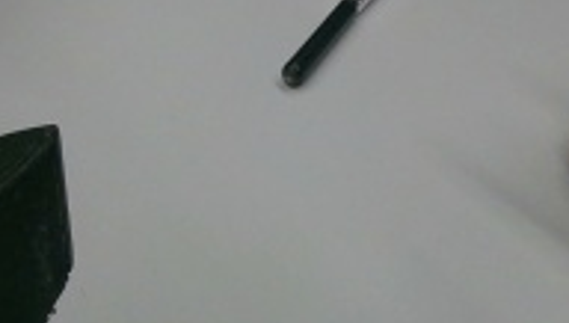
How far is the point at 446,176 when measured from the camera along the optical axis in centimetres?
27.2

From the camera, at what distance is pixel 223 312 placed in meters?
0.222

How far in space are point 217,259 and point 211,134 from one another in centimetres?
6.7

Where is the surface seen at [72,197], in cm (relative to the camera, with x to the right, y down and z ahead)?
(-8.2, 1.3, 25.5)

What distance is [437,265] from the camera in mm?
238

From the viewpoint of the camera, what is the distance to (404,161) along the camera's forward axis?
0.277 metres

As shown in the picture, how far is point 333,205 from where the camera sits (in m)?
0.258

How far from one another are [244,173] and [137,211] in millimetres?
46

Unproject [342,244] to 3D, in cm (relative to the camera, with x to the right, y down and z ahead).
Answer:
(2.2, 3.1, 24.5)

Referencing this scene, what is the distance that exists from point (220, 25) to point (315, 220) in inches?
5.75

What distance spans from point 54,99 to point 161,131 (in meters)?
0.056

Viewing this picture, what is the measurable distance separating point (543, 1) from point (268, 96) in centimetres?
19.5

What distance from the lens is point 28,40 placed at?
0.332 m

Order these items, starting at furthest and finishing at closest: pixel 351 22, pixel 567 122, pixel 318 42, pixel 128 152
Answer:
pixel 351 22, pixel 318 42, pixel 567 122, pixel 128 152

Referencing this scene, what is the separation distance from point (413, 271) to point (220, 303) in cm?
7.0

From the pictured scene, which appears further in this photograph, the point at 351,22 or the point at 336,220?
the point at 351,22

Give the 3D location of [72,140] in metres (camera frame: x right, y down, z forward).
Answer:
(-0.090, -0.009, 0.280)

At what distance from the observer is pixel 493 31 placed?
14.03 inches

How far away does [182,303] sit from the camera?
0.224 m

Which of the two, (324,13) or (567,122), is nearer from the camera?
(567,122)

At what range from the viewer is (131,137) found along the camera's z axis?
283 millimetres

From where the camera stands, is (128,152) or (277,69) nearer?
(128,152)

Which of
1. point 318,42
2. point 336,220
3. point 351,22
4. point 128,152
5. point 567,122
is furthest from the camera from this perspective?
point 351,22
